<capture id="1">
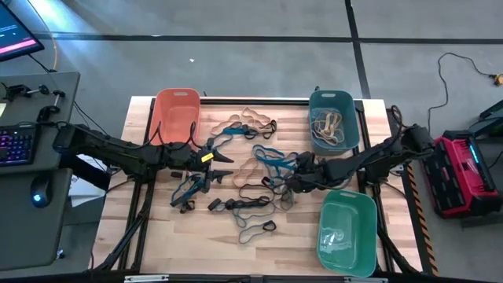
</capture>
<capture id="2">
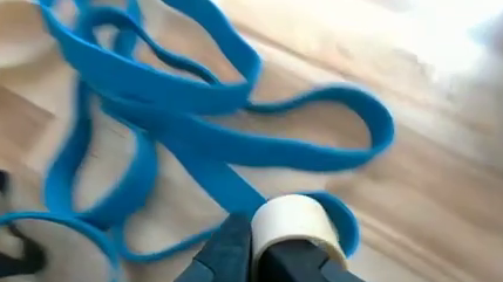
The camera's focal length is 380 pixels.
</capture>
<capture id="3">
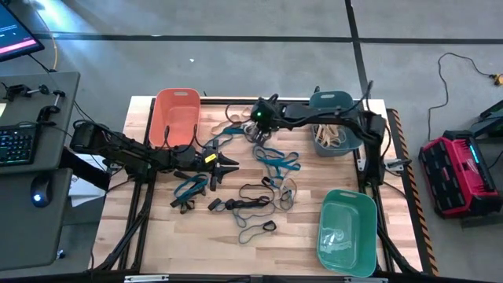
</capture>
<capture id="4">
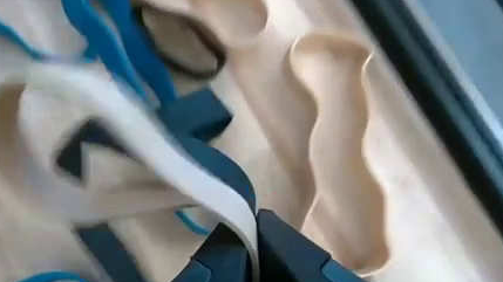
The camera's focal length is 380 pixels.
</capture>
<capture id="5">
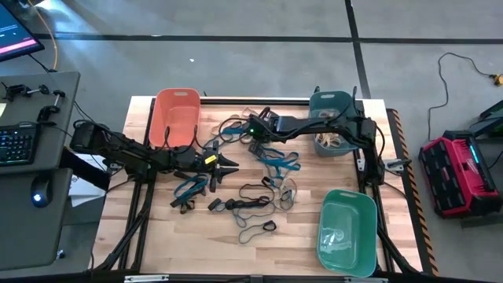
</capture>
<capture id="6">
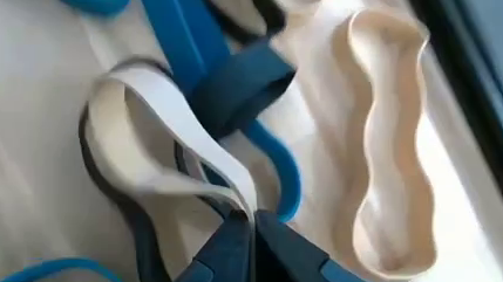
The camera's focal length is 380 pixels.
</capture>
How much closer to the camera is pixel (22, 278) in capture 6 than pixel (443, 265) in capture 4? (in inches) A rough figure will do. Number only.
4

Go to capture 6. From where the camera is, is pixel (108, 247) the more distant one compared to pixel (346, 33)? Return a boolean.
False

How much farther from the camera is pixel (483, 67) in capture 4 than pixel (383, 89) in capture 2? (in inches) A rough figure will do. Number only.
45

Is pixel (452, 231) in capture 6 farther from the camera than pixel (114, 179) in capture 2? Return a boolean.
True

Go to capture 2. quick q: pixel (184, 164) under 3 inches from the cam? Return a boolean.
False

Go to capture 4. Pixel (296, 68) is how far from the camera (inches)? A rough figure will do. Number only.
9

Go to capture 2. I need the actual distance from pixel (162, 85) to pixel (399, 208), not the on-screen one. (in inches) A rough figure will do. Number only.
5

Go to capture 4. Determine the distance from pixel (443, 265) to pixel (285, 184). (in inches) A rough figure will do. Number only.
4

